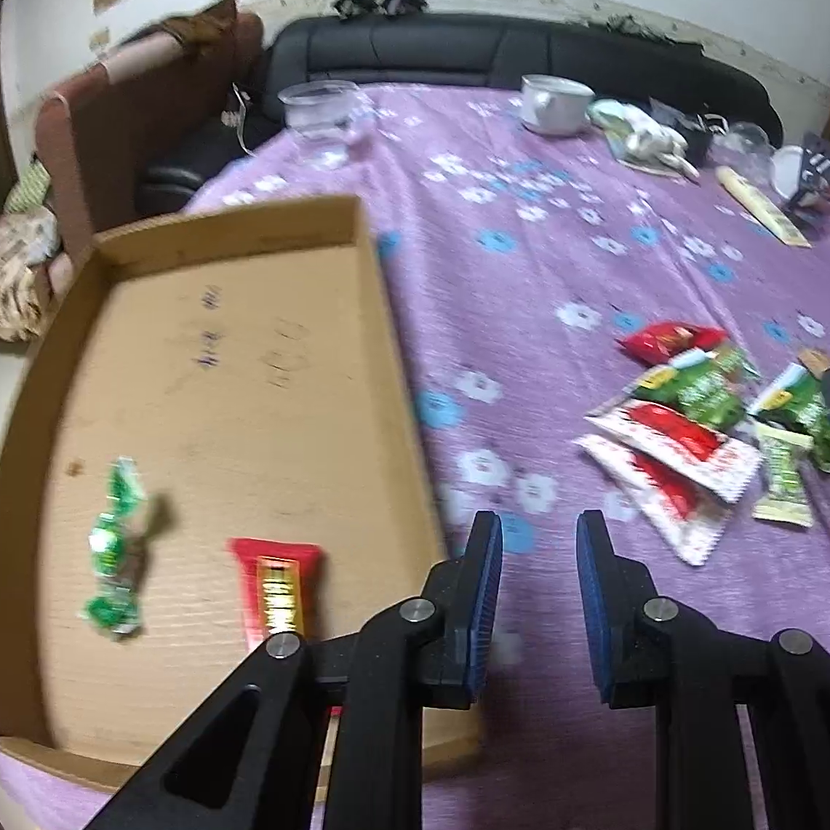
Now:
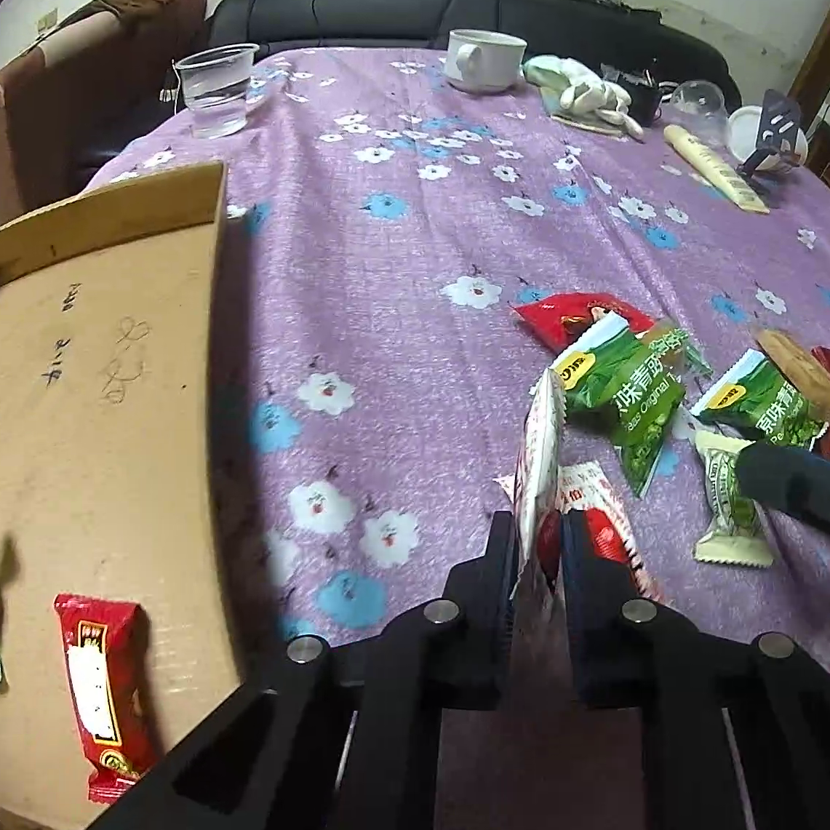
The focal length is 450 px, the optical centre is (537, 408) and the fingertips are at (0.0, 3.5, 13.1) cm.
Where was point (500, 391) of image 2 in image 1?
[608, 391]
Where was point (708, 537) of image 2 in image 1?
[764, 501]
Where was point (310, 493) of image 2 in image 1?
[476, 457]
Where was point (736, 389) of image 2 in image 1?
[783, 394]
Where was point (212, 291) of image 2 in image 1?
[384, 300]
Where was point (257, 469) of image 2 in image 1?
[427, 439]
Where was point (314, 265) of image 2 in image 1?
[451, 287]
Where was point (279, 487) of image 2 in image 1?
[448, 452]
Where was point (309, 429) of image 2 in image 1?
[470, 411]
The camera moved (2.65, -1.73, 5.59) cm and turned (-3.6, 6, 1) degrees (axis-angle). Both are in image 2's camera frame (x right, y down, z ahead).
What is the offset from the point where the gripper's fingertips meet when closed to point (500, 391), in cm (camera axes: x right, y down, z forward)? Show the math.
Match in image 1: (608, 391)
Lens distortion: small
Without the rotation = (608, 391) rotated by (3.6, -6, -1) degrees = (560, 362)
Parallax in x = 560 - 500 = 60 px
Pixels from centre = 560 - 537 = 23 px
Depth = (focal length × move right - pixels from centre × move ahead) / parallax = (450 × 2.65 - 23 × 5.59) / 60 = (1192.5 - 128.57) / 60 = 1063.93 / 60 = 17.7 cm
Right of the camera = (x - centre x) × depth / focal length = (500 - 537) × 17.7 / 450 = -1.5 cm
Down from the camera = (y - centre y) × depth / focal length = (391 - 408) × 17.7 / 450 = -0.7 cm
Offset = (right, down, depth) - fingertips = (-1.5, -0.7, 17.7) - (0.0, 3.5, 13.1) = (-1.5, -4.2, 4.6) cm
Would closing now pinch that exact spot? no
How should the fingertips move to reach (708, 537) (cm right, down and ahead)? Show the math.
Match in image 1: (764, 501)
Lens distortion: significant, but it mostly cancels in the depth
Without the rotation = (764, 501) rotated by (3.6, -6, -1) degrees = (707, 465)
Parallax in y = 465 - 537 = -72 px
Pixels from centre = 465 - 408 = 57 px
Depth = (focal length × move down - pixels from centre × move ahead) / parallax = (450 × (-1.73) - 57 × 5.59) / (-72) = (-778.5 - 318.63) / (-72) = -1097.13 / (-72) = 15.2 cm
Right of the camera ≈ 6.3 cm
Down from the camera ≈ 4.8 cm
Offset = (right, down, depth) - fingertips = (6.3, 4.8, 15.2) - (0.0, 3.5, 13.1) = (6.3, 1.3, 2.1) cm
Would closing now pinch that exact spot? no
